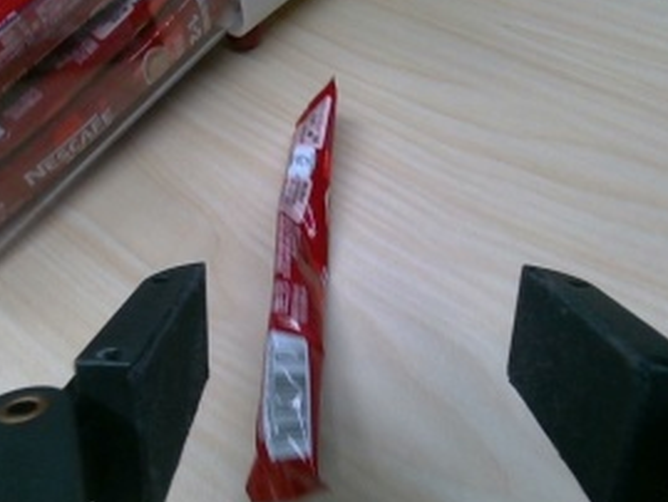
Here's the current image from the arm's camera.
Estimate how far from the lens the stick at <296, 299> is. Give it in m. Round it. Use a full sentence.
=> From the lens, the stick at <296, 299> is about 0.16 m away.
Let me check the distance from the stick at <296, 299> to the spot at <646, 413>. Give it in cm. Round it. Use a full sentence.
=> The stick at <296, 299> and the spot at <646, 413> sit about 10 cm from each other.
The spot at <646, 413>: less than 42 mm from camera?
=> No
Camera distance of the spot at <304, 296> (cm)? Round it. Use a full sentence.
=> The spot at <304, 296> sits 16 cm from the camera.
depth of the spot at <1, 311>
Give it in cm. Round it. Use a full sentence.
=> From the lens, the spot at <1, 311> is about 17 cm away.
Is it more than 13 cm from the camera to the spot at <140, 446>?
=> No
